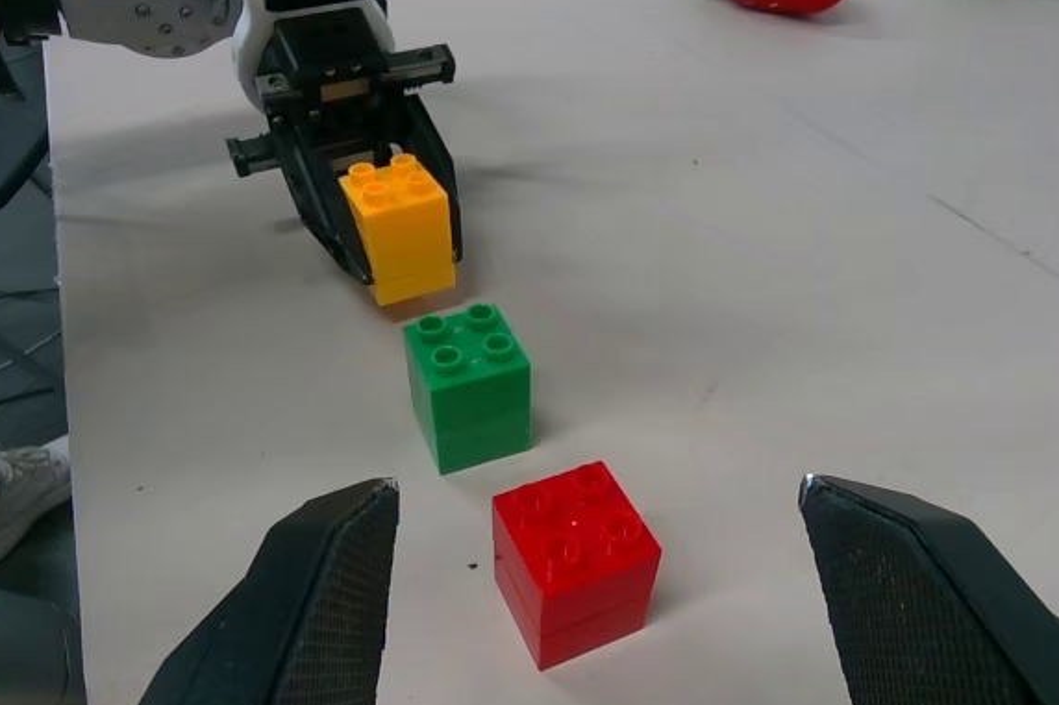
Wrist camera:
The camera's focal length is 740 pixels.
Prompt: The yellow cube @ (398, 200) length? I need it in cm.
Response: 4.6 cm.

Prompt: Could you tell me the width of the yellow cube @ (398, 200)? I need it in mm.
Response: 32 mm.

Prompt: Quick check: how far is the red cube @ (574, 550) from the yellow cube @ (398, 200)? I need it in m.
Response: 0.144 m.

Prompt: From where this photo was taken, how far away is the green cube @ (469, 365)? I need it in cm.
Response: 21.6 cm.

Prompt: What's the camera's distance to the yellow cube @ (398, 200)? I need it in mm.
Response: 251 mm.

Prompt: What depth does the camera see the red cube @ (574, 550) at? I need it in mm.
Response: 169 mm.

